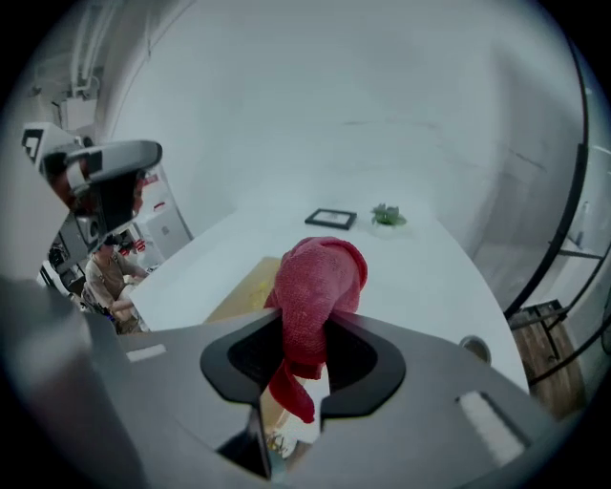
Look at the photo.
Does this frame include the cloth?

yes

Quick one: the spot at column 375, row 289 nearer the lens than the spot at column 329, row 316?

no

